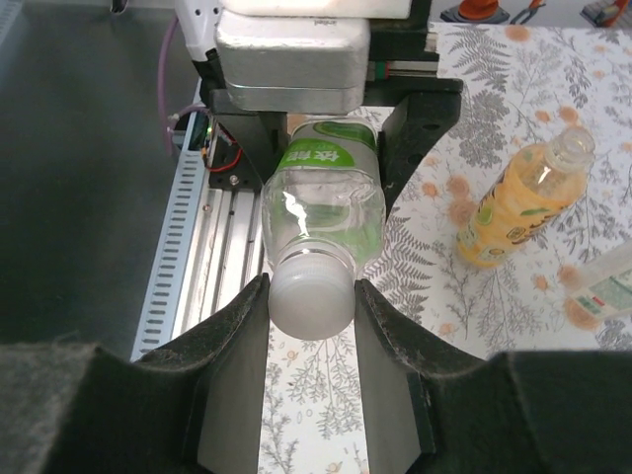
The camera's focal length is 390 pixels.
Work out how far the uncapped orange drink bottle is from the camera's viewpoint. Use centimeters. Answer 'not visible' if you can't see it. roughly 34.3 cm
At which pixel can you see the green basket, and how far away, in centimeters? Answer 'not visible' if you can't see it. not visible
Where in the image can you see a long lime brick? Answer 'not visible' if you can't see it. not visible
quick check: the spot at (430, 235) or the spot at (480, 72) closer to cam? the spot at (430, 235)
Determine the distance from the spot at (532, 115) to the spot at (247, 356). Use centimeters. roughly 61.8 cm
